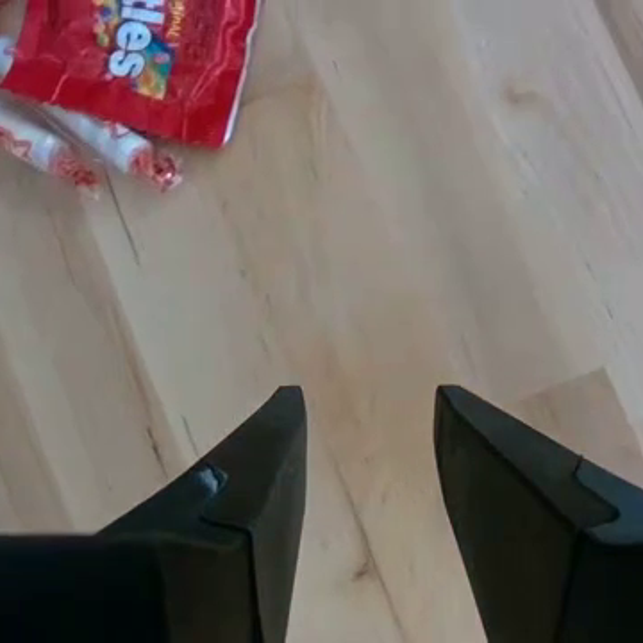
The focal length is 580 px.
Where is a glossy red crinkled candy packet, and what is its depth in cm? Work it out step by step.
Location: (131, 61)
Endpoints: (24, 30), (243, 76)
Span in the image = √((243 − 24)² + (76 − 30)²) = 224 px
Actual span ≈ 7.0 cm
Depth = focal length × actual span / span in the image = 580 × 7.0 / 224 = 18.1 cm
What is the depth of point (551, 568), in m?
0.066
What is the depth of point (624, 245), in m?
0.176
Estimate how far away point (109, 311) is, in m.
0.192
